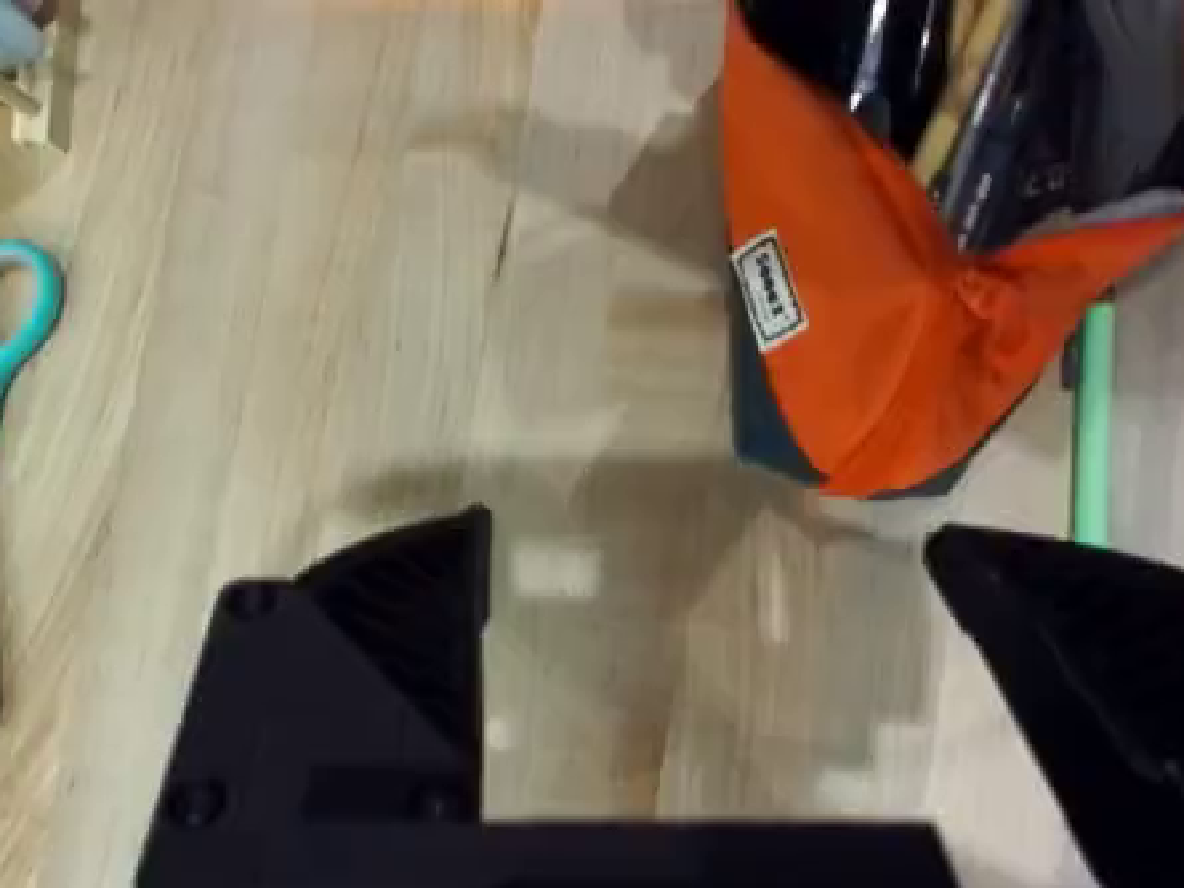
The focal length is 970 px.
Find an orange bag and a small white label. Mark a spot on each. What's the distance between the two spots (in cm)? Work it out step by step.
Orange bag: at (905, 333), depth ≈ 28.8 cm
Small white label: at (762, 267), depth ≈ 32.3 cm
Offset across the image ≈ 4.3 cm
Depth offset = 32.3 - 28.8 = 3.5 cm
Distance = sqrt(offset across the image^2 + depth offset^2) = sqrt(4.3^2 + 3.5^2) = 5.5 cm
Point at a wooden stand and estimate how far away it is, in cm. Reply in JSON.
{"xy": [35, 91], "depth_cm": 39.4}
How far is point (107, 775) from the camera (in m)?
0.376
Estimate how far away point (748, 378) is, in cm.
36.0
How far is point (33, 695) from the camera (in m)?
0.382
